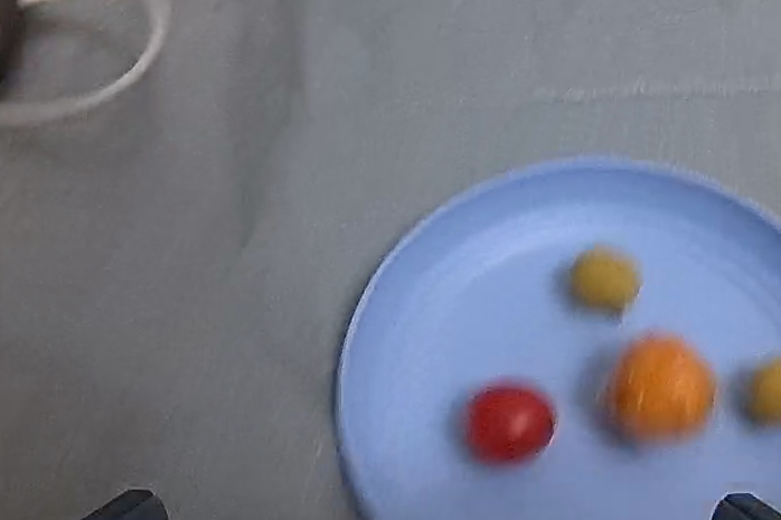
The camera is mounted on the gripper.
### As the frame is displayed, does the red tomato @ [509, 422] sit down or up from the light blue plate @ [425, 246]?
Down

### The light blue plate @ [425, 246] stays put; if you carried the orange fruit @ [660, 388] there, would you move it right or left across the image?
Left

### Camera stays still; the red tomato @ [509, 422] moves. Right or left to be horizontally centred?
Left

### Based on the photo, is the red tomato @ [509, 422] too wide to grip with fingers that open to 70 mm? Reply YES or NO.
NO

